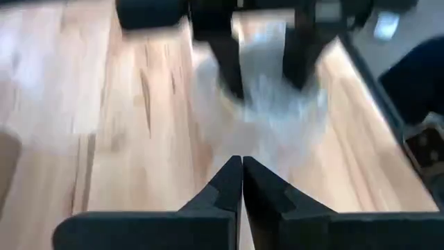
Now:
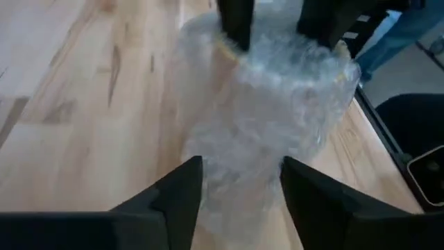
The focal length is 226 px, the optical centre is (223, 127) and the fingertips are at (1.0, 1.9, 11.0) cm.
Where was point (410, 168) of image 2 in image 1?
[406, 142]
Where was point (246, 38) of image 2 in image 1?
[240, 91]
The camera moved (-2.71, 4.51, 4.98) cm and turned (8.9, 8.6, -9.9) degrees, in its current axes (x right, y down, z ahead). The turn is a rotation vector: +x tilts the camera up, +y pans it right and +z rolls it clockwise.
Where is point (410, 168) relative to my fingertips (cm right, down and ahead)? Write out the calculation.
In image 1: (406, 142)
Lens distortion: small
Corrected for the turn = (406, 142) rotated by (-8.9, -8.6, 9.9) degrees = (353, 201)
Disparity in x = 353 - 410 = -57 px
Pixels from centre = 353 - 223 = 130 px
Depth = (focal length * move right - pixels from centre * move ahead) / disparity = (226 * (-2.71) - 130 * 4.98) / (-57) = (-612.46 - 647.4) / (-57) = -1259.86 / (-57) = 22.1 cm
Right of the camera ≈ 18.5 cm
Down from the camera ≈ 4.0 cm
Offset = (right, down, depth) - fingertips = (18.5, 4.0, 22.1) - (1.0, 1.9, 11.0) = (17.5, 2.1, 11.1) cm
Between the fingers? no
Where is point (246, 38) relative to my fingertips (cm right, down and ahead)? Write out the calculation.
In image 1: (240, 91)
Lens distortion: small
Corrected for the turn = (240, 91) rotated by (-8.9, -8.6, 9.9) degrees = (209, 127)
Disparity in y = 127 - 38 = 89 px
Pixels from centre = 127 - 127 = 0 px
Depth = (focal length * move down - pixels from centre * move ahead) / disparity = (226 * 4.51 - 0 * 4.98) / 89 = (1019.26 - 0) / 89 = 1019.26 / 89 = 11.5 cm
Right of the camera = (x - centre x) * depth / focal length = (246 - 223) * 11.5 / 226 = 1.2 cm
Down from the camera = (y - centre y) * depth / focal length = (38 - 127) * 11.5 / 226 = -4.5 cm
Offset = (right, down, depth) - fingertips = (1.2, -4.5, 11.5) - (1.0, 1.9, 11.0) = (0.2, -6.4, 0.5) cm
Between the fingers? no
